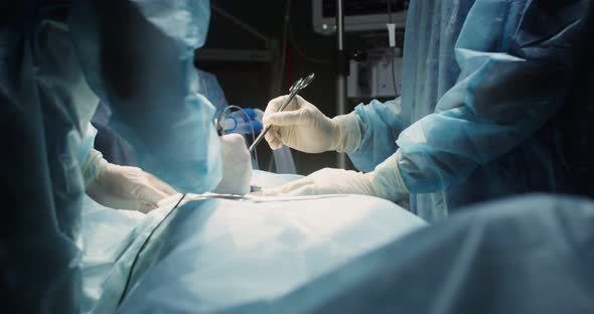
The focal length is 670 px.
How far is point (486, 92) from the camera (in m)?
1.05
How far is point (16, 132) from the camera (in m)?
0.84
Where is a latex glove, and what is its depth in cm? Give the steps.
Position in the image: (348, 182)
Opposite edges: (262, 191), (402, 179)
Size in pixels = √((402 − 262)² + (191 − 179)²) = 141 px
Actual size ≈ 25.4 cm
Distance = focal length × actual size ÷ size in pixels = 670 × 25.4 ÷ 141 = 120.7 cm
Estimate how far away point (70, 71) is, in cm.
88.3
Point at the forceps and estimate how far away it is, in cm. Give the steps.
Position in the image: (285, 104)
Opposite edges: (250, 152), (310, 73)
Size in pixels = √((310 − 250)² + (152 − 73)²) = 99 px
Actual size ≈ 19.5 cm
Distance = focal length × actual size ÷ size in pixels = 670 × 19.5 ÷ 99 = 132.0 cm
